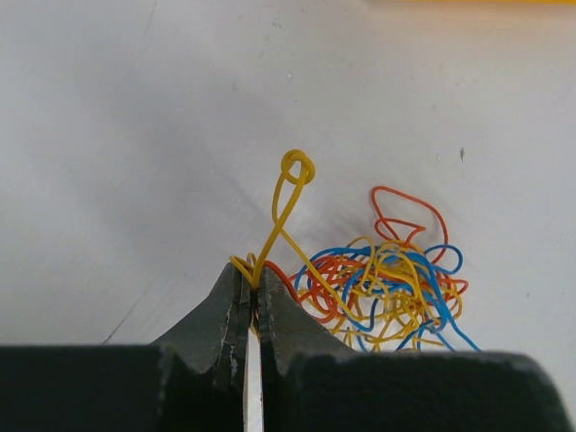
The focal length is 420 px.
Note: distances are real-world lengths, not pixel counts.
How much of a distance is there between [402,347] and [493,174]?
108 millimetres

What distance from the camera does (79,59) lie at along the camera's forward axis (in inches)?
8.57

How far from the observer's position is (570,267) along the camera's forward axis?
0.247 metres

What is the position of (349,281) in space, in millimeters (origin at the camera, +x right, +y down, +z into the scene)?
(31, 33, 219)

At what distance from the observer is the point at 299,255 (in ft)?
0.758

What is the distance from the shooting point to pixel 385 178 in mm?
235

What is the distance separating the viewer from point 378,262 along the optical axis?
0.718 feet

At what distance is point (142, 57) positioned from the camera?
0.724 feet

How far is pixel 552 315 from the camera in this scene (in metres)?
0.248

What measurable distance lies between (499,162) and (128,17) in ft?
0.709

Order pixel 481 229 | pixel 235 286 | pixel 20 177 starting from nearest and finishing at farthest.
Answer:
pixel 235 286, pixel 20 177, pixel 481 229

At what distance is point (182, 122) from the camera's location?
224 mm

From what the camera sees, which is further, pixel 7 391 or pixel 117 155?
pixel 117 155

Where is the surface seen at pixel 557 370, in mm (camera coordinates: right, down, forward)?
(154, 88, 249)

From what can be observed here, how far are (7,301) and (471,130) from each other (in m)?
0.271

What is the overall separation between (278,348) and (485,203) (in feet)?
0.666

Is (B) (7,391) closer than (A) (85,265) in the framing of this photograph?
Yes

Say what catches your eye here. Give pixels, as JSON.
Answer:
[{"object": "yellow cable", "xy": [282, 202]}]
